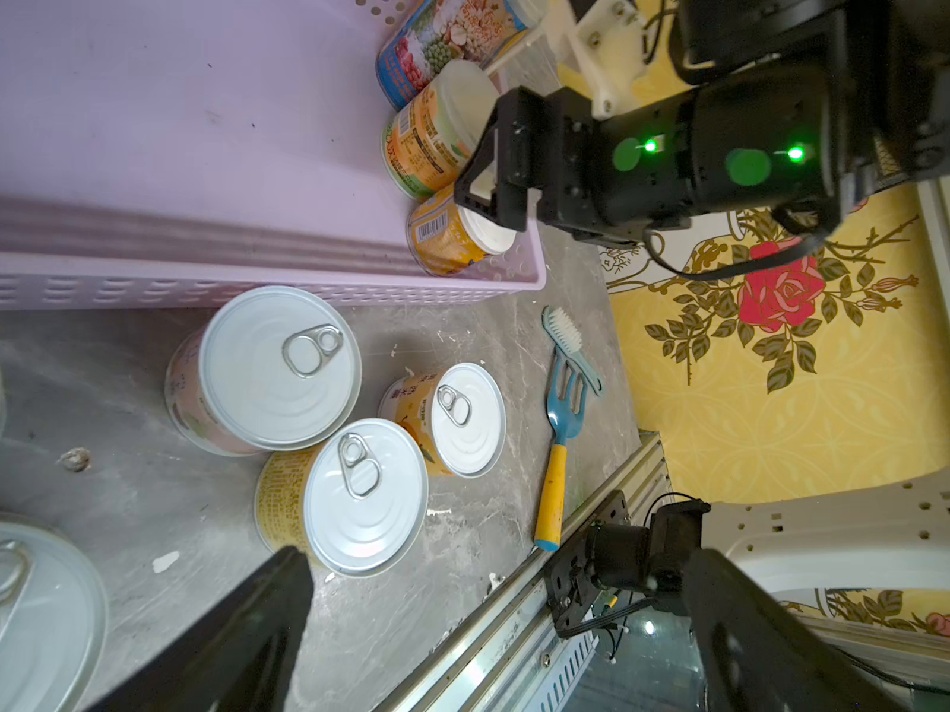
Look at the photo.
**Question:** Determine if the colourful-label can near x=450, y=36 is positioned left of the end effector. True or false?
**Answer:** True

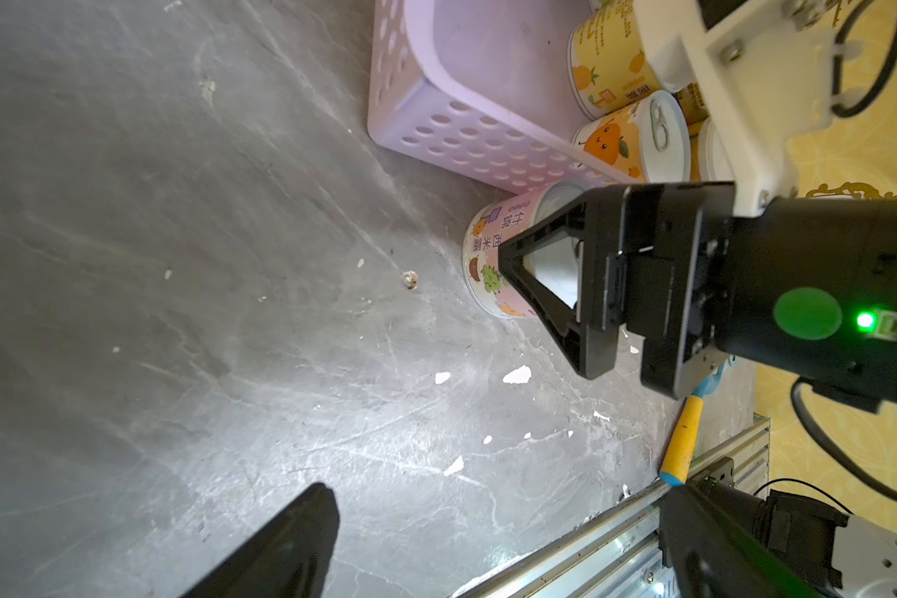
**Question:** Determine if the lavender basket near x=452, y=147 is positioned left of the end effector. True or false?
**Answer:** True

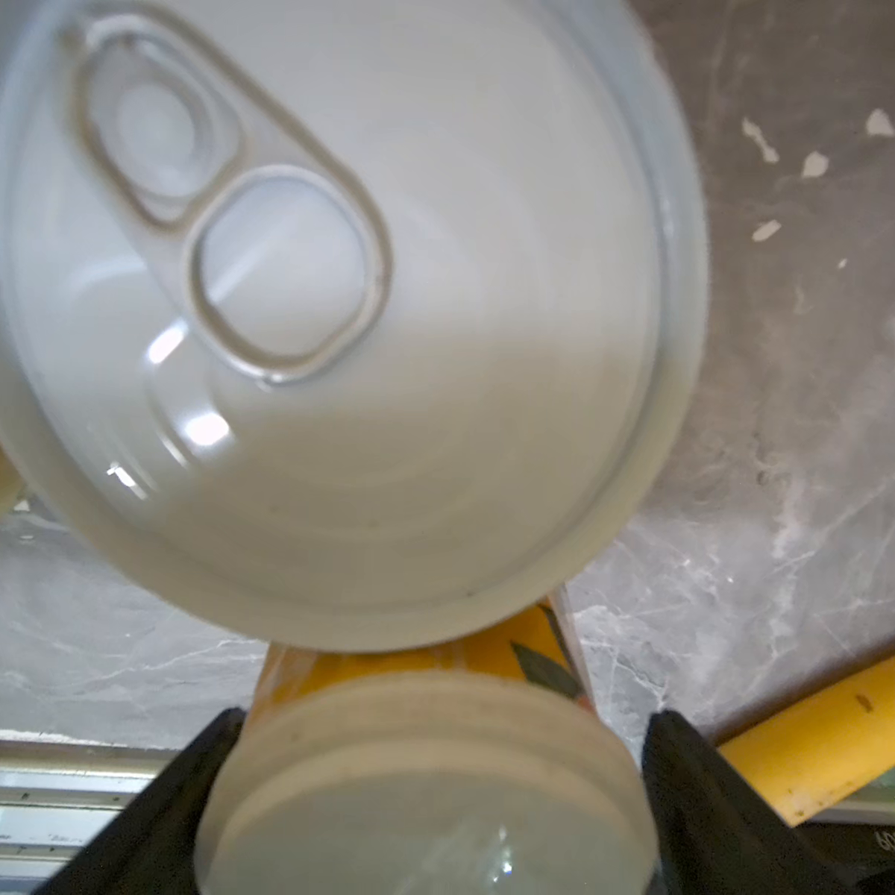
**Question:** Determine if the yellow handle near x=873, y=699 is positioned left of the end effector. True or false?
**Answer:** False

